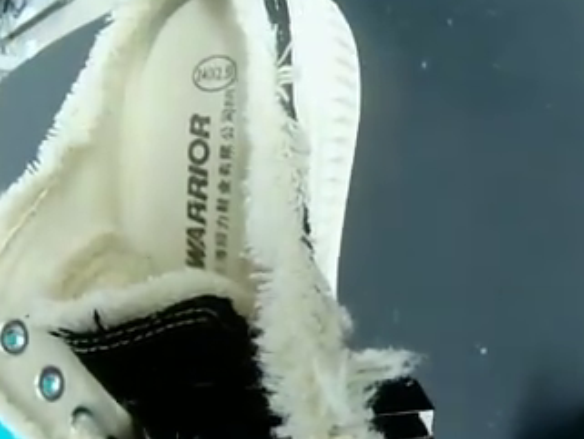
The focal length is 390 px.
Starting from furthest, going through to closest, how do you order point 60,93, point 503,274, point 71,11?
1. point 71,11
2. point 60,93
3. point 503,274

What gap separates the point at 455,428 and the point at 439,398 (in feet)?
0.128

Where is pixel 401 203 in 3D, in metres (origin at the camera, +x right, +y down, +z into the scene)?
(0.076, -0.011, 0.262)

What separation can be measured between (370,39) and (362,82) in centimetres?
3.3

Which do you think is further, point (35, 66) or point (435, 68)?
point (35, 66)

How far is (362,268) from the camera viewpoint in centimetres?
28.2

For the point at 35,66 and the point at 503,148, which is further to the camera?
the point at 35,66

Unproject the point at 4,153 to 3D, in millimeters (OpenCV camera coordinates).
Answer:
(-439, -96, 460)

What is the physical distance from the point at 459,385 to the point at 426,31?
26.9cm

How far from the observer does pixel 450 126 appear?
0.240 m

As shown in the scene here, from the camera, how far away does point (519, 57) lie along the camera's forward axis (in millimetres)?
211

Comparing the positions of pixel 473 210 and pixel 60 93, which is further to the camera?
pixel 60 93

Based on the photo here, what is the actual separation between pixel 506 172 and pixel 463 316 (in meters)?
0.109

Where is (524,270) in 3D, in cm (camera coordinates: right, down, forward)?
(16.4, 3.7, 23.6)

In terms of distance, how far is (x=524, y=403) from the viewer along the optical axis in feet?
0.816

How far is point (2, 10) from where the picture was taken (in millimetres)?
1473

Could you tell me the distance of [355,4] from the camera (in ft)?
0.807

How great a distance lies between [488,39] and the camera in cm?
21.7

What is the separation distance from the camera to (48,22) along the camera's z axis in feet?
4.657

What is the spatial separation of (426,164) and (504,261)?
0.292 ft

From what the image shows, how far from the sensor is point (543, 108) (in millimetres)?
212

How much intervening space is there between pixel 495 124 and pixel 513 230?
0.241ft

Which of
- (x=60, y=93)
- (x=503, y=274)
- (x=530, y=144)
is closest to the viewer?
(x=530, y=144)
